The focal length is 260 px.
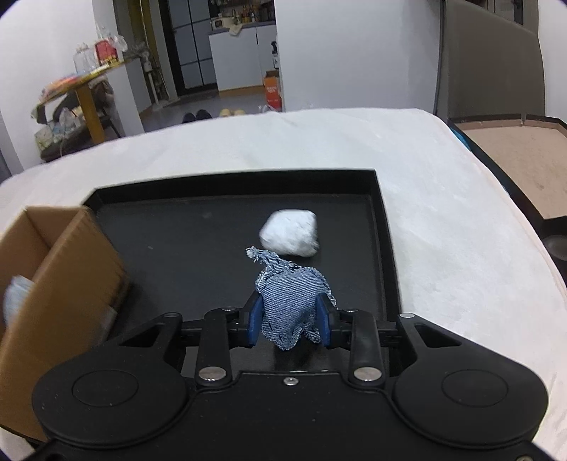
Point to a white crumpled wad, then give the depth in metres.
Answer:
(288, 232), 0.220 metres

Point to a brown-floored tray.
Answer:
[514, 156]

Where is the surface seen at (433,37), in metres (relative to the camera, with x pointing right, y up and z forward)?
(0.762, 1.049, 0.955)

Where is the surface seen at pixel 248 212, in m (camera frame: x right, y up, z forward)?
(-0.045, 0.024, 0.283)

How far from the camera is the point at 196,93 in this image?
106.33 inches

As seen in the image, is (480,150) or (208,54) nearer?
(480,150)

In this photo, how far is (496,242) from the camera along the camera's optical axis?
0.208 metres

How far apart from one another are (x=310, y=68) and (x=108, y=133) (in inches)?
50.50

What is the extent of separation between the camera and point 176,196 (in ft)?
1.033

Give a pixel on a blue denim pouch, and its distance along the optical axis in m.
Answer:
(288, 301), 0.121 m

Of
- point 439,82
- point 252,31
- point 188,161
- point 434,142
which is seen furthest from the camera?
point 252,31

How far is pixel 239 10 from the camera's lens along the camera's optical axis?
6.396ft

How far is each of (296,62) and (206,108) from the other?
4.194 ft

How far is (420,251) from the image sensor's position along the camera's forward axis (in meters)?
0.220

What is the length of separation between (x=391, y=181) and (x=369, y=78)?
121.5 centimetres

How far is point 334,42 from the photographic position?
1.078 m

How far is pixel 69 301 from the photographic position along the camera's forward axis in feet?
0.463

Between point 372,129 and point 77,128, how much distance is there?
60.39 inches

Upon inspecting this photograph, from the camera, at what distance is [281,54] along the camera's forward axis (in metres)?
1.142

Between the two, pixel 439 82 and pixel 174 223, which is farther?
pixel 439 82

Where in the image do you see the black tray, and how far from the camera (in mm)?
(177, 248), 256 mm
